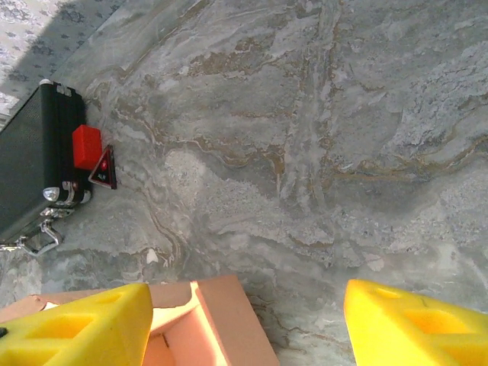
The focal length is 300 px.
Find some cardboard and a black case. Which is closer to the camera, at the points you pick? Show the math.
Cardboard: pixel (199, 306), depth ≈ 21.8 cm
Black case: pixel (43, 187), depth ≈ 41.2 cm
Depths: 21.8 < 41.2
Answer: cardboard
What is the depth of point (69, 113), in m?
0.473
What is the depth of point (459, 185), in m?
0.198
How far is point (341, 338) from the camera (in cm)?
22.8
